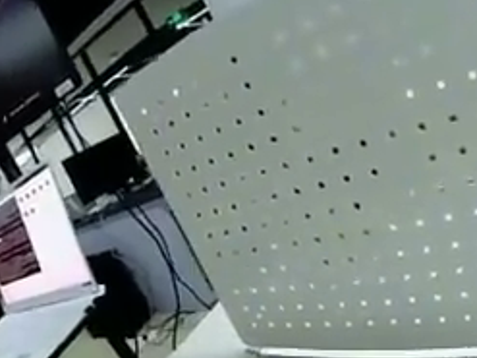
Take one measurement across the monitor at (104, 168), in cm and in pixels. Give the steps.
True size ≈ 36.8 cm
Edge pixels: (93, 145), (115, 190)
Apparent size = √((115 − 93)² + (190 − 145)²) = 50 px
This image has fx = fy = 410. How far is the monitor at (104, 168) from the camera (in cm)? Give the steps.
Depth = focal length × true size ÷ apparent size = 410 × 36.8 ÷ 50 = 301.8 cm
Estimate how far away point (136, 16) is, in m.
3.764
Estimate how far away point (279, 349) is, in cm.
50.4
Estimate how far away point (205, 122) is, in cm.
38.6
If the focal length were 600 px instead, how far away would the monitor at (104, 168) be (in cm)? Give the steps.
Depth = focal length × true size ÷ apparent size = 600 × 36.8 ÷ 50 = 441.6 cm
